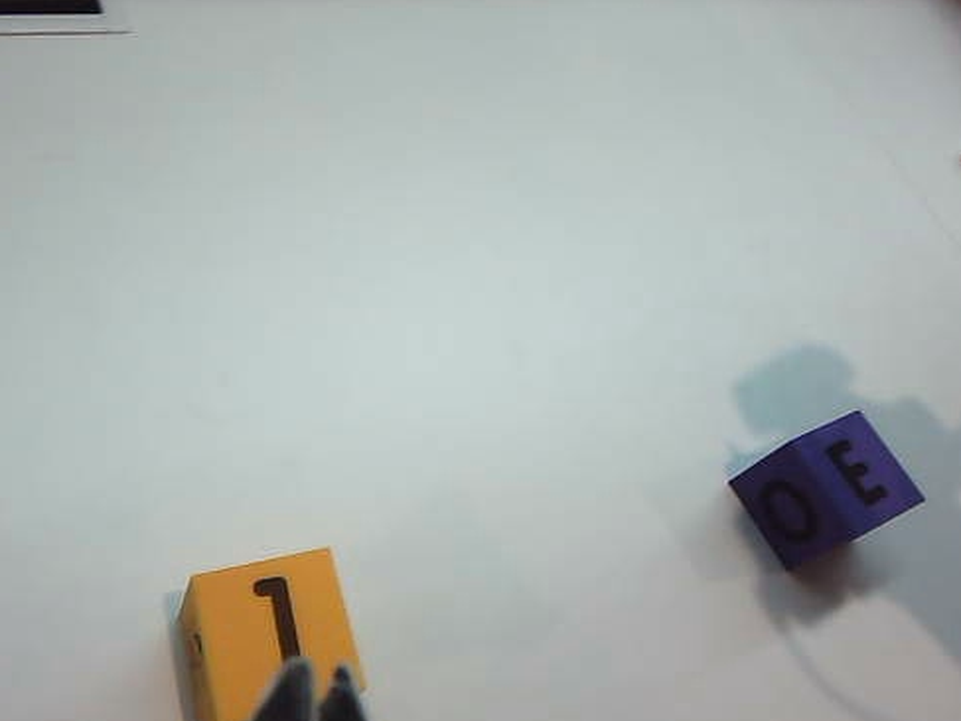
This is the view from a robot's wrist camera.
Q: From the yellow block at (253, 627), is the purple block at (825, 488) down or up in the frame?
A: Up
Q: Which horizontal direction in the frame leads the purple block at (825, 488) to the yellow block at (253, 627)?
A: Left
